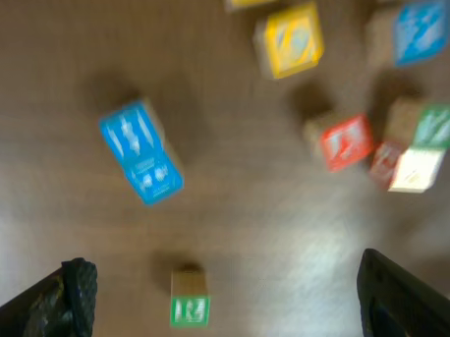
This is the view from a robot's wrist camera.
**Suppose you drive the end effector forward by 8 centimetres. Would you still come up short of the blue block at 134,140?**
yes

**Relative to my fingertips, how far to the side is the blue block at 134,140? [cm]**
left by 4.9 centimetres

